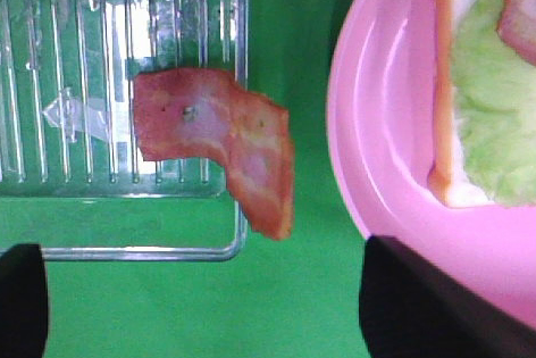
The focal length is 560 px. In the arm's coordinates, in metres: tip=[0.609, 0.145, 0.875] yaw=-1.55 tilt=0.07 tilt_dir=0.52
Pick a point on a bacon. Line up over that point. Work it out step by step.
Bacon: at (193, 111)
Where the gripper would land: (204, 111)
Error right in the image ~ -0.005 m
Error up in the image ~ 0.000 m
Image right, in the arm's axes = (cos(yaw), sin(yaw)) = (cos(-1.55), sin(-1.55)) = (0.021, -1.000)
Image up, in the arm's axes = (-sin(yaw), cos(yaw)) = (1.000, 0.021)
Move = error right * image right + error up * image up = -0.005 * (0.021, -1.000) + 0.000 * (1.000, 0.021) = (0.000, 0.005) m
Target = tip + move = (0.609, 0.145) + (0.000, 0.005) = (0.609, 0.150) m
Distance to move = sqrt(0.000**2 + 0.005**2) = 0.005 m
Lined up already (within 0.02 m)? 0.005 < 0.02, so yes
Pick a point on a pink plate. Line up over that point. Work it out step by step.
Pink plate: at (505, 254)
Where the gripper would land: (204, 111)
Error right in the image ~ 0.141 m
Error up in the image ~ -0.062 m
Image right, in the arm's axes = (cos(yaw), sin(yaw)) = (cos(-1.55), sin(-1.55)) = (0.021, -1.000)
Image up, in the arm's axes = (-sin(yaw), cos(yaw)) = (1.000, 0.021)
Move = error right * image right + error up * image up = 0.141 * (0.021, -1.000) + (-0.062) * (1.000, 0.021) = (-0.059, -0.142) m
Target = tip + move = (0.609, 0.145) + (-0.059, -0.142) = (0.550, 0.003) m
Distance to move = sqrt((-0.059)**2 + (-0.142)**2) = 0.154 m
Lined up already (within 0.02 m)? 0.154 >= 0.02, so no
